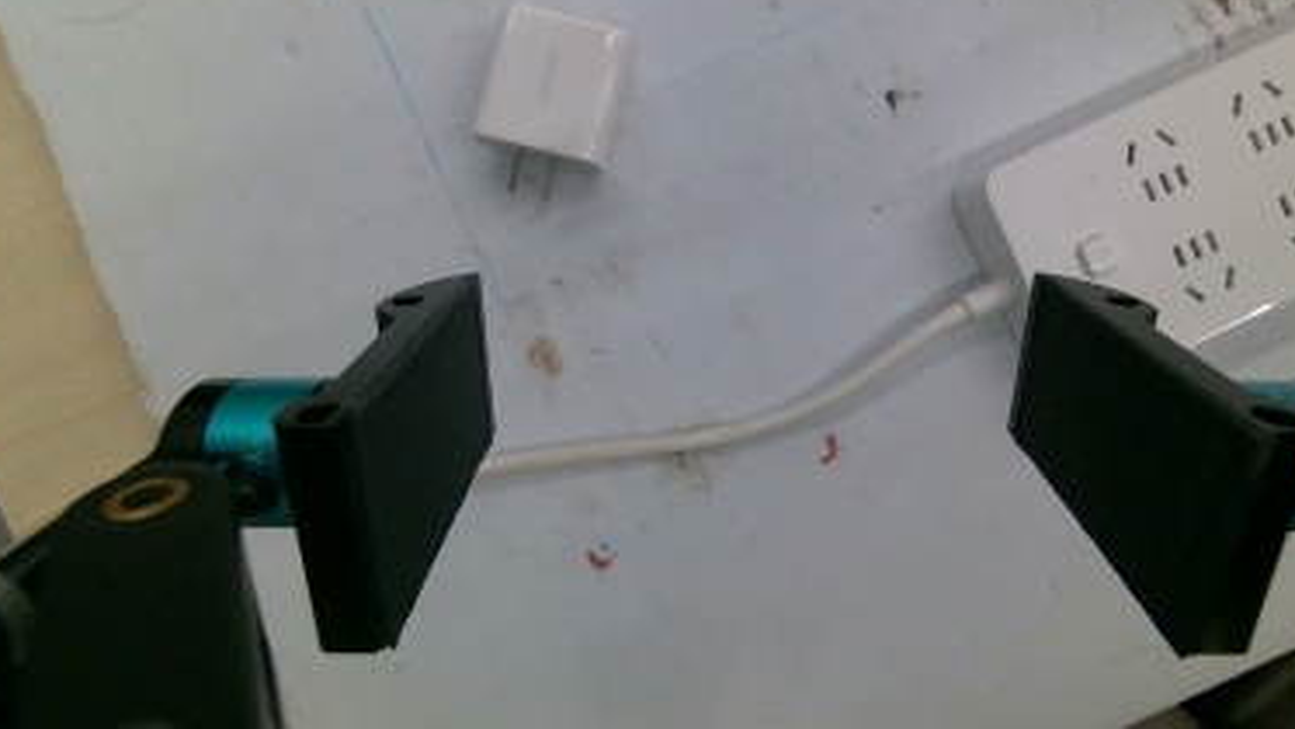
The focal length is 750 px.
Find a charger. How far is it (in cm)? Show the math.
Position in the image: (557, 71)
Endpoints: (487, 90), (615, 122)
Size in the image = sqrt((615 - 487)**2 + (122 - 90)**2) = 132 px
Physical size ~ 4.5 cm
Distance = focal length * physical size / size in the image = 750 * 4.5 / 132 = 25.6 cm
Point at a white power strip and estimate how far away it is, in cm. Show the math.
Position in the image: (1230, 192)
Endpoints: (1184, 81), (1286, 302)
Size in the image = sqrt((1286 - 1184)**2 + (302 - 81)**2) = 243 px
Physical size ~ 8.5 cm
Distance = focal length * physical size / size in the image = 750 * 8.5 / 243 = 26.2 cm
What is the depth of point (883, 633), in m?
0.28
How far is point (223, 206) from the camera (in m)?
0.28
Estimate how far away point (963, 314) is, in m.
0.27
